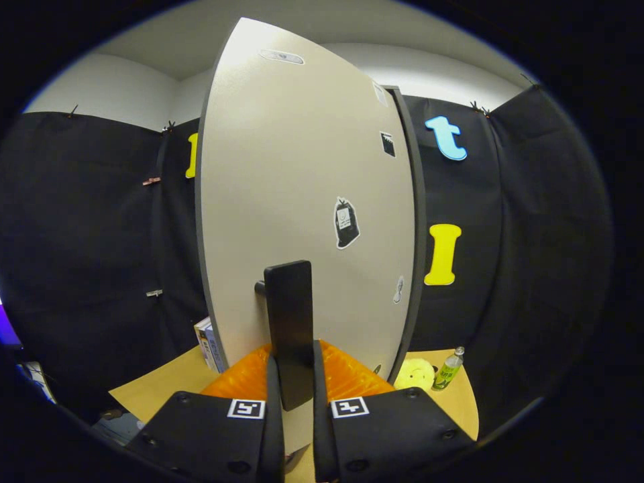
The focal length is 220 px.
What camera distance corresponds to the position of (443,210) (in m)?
0.890

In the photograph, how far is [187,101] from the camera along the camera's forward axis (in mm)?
976

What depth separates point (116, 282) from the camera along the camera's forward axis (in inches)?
25.48

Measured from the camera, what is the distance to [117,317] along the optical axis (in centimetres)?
60.3

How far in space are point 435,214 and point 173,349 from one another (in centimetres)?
153.6

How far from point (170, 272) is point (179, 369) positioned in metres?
0.569

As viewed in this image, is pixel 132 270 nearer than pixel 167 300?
Yes

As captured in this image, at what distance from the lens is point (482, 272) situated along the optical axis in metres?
0.888

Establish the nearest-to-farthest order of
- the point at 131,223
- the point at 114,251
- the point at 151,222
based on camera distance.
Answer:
1. the point at 114,251
2. the point at 131,223
3. the point at 151,222

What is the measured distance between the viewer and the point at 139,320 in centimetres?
72.0

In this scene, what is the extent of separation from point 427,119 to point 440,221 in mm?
587

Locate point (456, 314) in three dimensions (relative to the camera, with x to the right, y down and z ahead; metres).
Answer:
(0.715, 0.422, 0.932)

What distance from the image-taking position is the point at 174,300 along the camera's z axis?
894 millimetres

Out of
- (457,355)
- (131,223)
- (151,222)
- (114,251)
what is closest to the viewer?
(457,355)

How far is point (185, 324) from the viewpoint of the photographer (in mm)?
897

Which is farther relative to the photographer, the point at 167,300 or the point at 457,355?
the point at 167,300

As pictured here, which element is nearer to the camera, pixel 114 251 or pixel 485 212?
pixel 114 251

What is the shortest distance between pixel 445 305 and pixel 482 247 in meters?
0.378

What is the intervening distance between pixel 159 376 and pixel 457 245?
1.411 meters

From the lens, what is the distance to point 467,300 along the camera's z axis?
91.6 centimetres

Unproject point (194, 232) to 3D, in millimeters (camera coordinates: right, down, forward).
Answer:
(-590, -54, 899)

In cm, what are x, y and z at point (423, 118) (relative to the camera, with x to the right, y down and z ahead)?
(52.4, -70.1, 84.2)

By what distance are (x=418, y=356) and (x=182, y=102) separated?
6.935 feet
